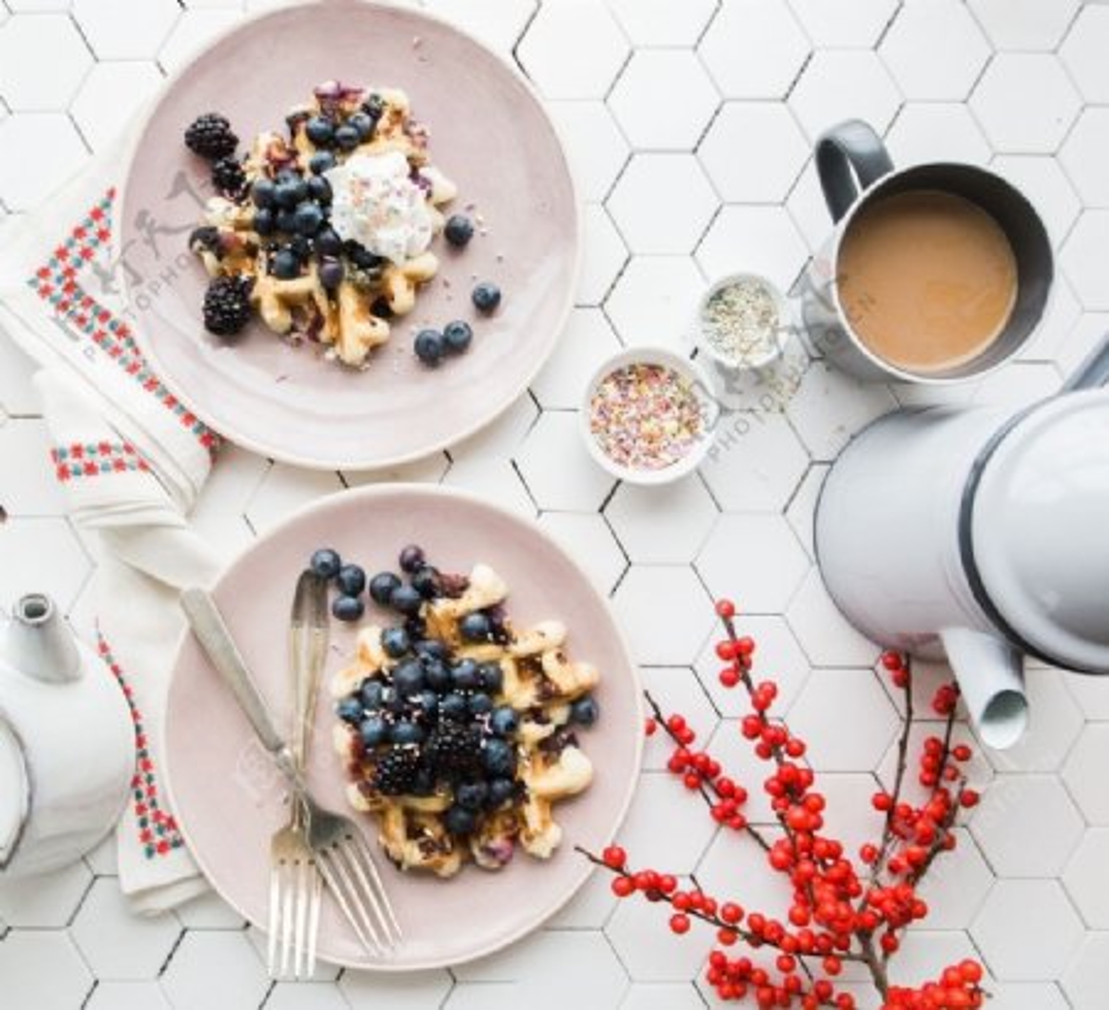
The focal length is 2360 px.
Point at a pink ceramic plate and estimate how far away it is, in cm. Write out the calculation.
Position in the image: (255, 791)
Edges: (200, 865), (585, 580)
Span in pixels = sqrt((585 - 200)^2 + (865 - 580)^2) = 479 px
True span ≈ 23.0 cm
Depth = focal length * true span / span in pixels = 2360 * 23.0 / 479 = 113.3 cm
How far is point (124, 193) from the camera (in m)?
1.12
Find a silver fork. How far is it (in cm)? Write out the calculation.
Position in the image: (292, 838)
Edges: (292, 976), (311, 572)
Span in pixels = sqrt((311 - 292)^2 + (976 - 572)^2) = 404 px
True span ≈ 19.3 cm
Depth = focal length * true span / span in pixels = 2360 * 19.3 / 404 = 112.7 cm
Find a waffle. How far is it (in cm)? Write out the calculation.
Position in the image: (533, 740)
Edges: (439, 875), (506, 585)
Span in pixels = sqrt((506 - 439)^2 + (875 - 585)^2) = 298 px
True span ≈ 14.2 cm
Depth = focal length * true span / span in pixels = 2360 * 14.2 / 298 = 112.5 cm
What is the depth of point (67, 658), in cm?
105.9
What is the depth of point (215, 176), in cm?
113.1
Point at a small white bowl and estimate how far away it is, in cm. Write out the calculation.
Position in the image: (698, 392)
Edges: (649, 484), (656, 348)
Span in pixels = sqrt((656 - 649)^2 + (484 - 348)^2) = 136 px
True span ≈ 6.5 cm
Depth = focal length * true span / span in pixels = 2360 * 6.5 / 136 = 112.8 cm
